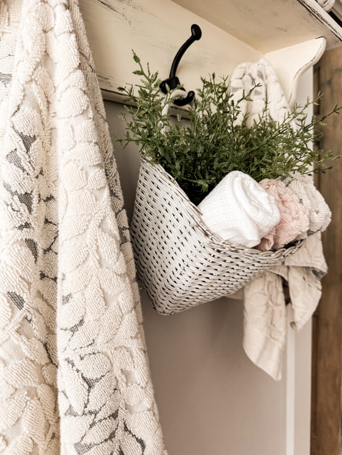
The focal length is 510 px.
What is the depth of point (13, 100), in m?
0.63
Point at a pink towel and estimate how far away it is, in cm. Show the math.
Pixel: (287, 216)
Edge pixels: (281, 247), (283, 183)
Apparent size = sqrt((283 - 281)^2 + (247 - 183)^2) = 64 px
True size: about 9.1 cm
Distance = focal length * true size / apparent size = 510 * 9.1 / 64 = 72.5 cm
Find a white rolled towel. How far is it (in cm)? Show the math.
Pixel: (239, 210)
Edge pixels: (208, 194), (273, 227)
Apparent size = sqrt((273 - 208)^2 + (227 - 194)^2) = 73 px
True size: about 9.4 cm
Distance = focal length * true size / apparent size = 510 * 9.4 / 73 = 65.7 cm
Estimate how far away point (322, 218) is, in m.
0.81
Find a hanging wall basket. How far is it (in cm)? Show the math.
Pixel: (186, 248)
Edge pixels: (135, 202), (234, 290)
Apparent size = sqrt((234 - 135)^2 + (290 - 202)^2) = 132 px
True size: about 19.2 cm
Distance = focal length * true size / apparent size = 510 * 19.2 / 132 = 74.2 cm
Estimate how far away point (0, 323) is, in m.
0.60
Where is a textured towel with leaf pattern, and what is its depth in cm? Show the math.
Pixel: (294, 265)
Edge pixels: (262, 58), (280, 377)
Apparent size = sqrt((280 - 262)^2 + (377 - 58)^2) = 320 px
True size: about 61.3 cm
Distance = focal length * true size / apparent size = 510 * 61.3 / 320 = 97.7 cm
